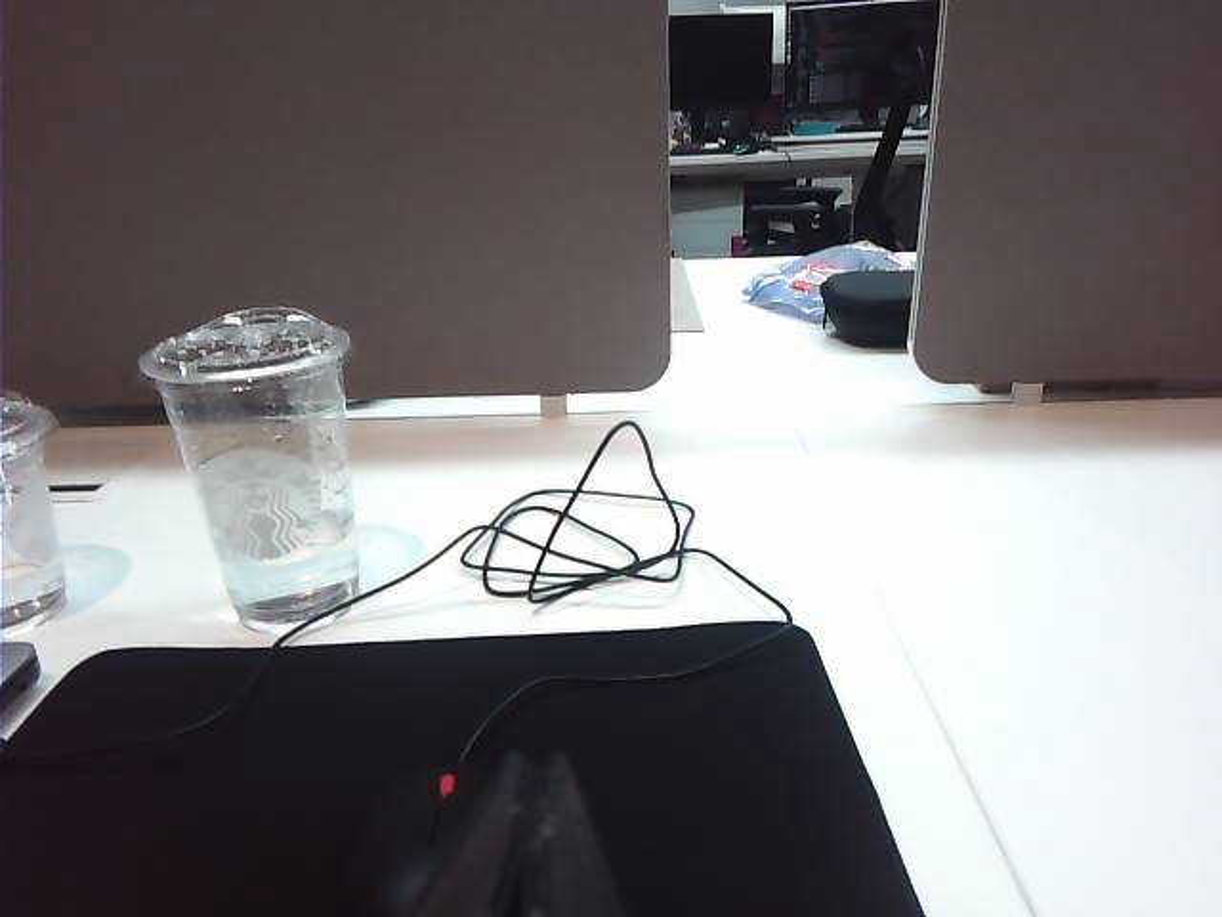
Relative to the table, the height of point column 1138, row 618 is 0.000 meters.
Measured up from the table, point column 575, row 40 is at 0.288 meters.
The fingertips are 0.184 meters off the table.
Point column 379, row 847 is 0.029 meters above the table.
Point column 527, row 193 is 0.185 meters above the table.
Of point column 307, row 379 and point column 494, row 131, point column 494, row 131 is higher.
